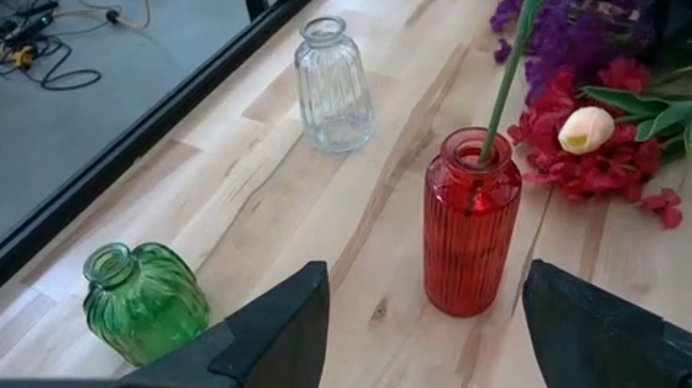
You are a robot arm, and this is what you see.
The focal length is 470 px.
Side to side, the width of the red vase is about 47 millimeters.
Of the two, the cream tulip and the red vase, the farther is the cream tulip.
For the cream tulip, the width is 39 millimeters.
